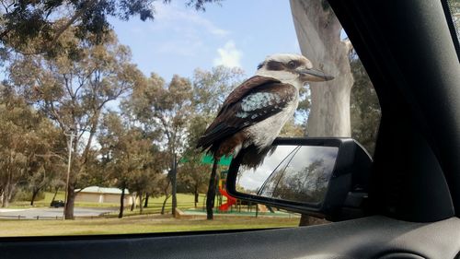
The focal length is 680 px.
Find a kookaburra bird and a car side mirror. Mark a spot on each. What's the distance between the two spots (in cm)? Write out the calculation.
Kookaburra bird: at (259, 108), depth ≈ 106.1 cm
Car side mirror: at (307, 178), depth ≈ 114.8 cm
Gap in the image plane ≈ 14.3 cm
Depth gap = 114.8 - 106.1 = 8.7 cm
Distance = √(gap in the image plane² + depth gap²) = √(14.3² + 8.7²) = 16.7 cm
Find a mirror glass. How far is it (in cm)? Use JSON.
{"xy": [291, 174], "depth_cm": 114.9}
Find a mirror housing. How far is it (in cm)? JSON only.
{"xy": [337, 185], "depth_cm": 113.3}
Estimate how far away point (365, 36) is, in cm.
106.8
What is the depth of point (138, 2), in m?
0.932
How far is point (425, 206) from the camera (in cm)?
111.1
